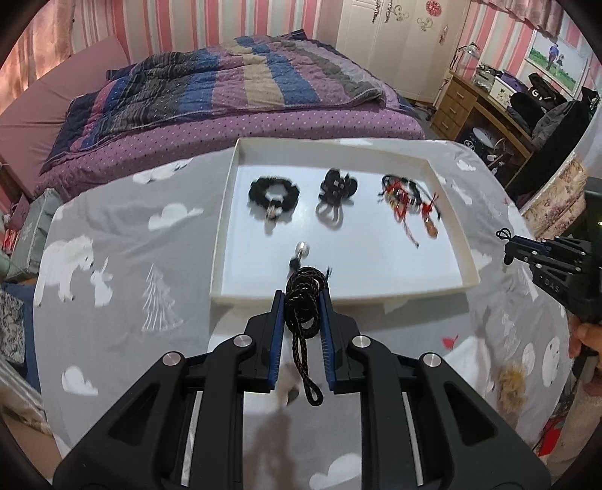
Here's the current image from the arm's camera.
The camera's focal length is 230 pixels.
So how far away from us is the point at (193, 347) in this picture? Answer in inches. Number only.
7.9
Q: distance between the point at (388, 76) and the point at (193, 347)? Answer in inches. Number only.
113.0
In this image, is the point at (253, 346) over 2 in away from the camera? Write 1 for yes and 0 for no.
1
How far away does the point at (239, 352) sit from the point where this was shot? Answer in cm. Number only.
6.8
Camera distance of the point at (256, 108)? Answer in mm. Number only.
877
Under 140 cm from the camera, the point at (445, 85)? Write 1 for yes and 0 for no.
0
